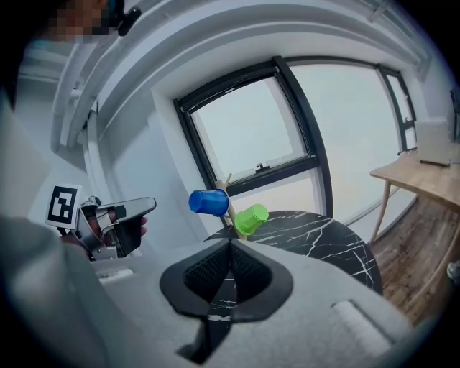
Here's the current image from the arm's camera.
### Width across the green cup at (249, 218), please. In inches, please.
2.2 inches

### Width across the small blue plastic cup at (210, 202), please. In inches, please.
2.0 inches

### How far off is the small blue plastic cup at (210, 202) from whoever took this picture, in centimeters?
23.1 centimeters

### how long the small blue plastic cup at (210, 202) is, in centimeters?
9.4 centimeters

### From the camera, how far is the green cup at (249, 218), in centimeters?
26.0 centimeters

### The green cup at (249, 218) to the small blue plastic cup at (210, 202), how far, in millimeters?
107 millimeters

